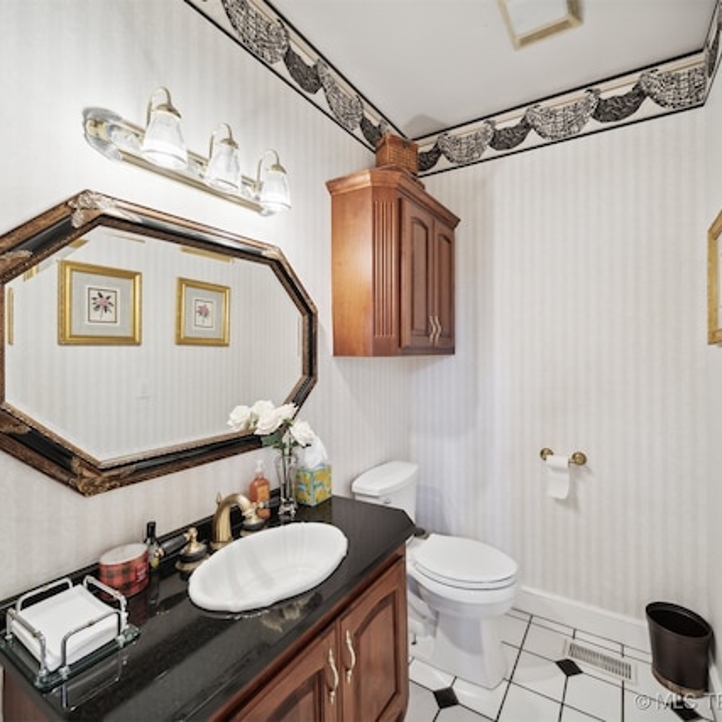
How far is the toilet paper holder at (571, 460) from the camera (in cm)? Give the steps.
Edges: (539, 454), (587, 459)
Actual span: about 24.8 cm
Apparent span = sqrt((587 - 539)^2 + (459 - 454)^2) = 48 px
Focal length: about 400 px
Depth = focal length * actual span / apparent span = 400 * 24.8 / 48 = 206.7 cm
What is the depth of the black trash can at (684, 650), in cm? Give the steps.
Edges: (674, 603), (686, 696)
Actual span: about 38.7 cm
Apparent span = sqrt((686 - 674)^2 + (696 - 603)^2) = 94 px
Depth = focal length * actual span / apparent span = 400 * 38.7 / 94 = 164.7 cm
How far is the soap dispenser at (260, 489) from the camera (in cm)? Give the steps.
Edges: (260, 460), (260, 518)
Actual span: about 21.5 cm
Apparent span = 518 - 460 = 58 px
Depth = focal length * actual span / apparent span = 400 * 21.5 / 58 = 148.3 cm
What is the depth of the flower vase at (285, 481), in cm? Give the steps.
Edges: (285, 449), (287, 522)
Actual span: about 28.1 cm
Apparent span = sqrt((287 - 285)^2 + (522 - 449)^2) = 73 px
Depth = focal length * actual span / apparent span = 400 * 28.1 / 73 = 154.0 cm
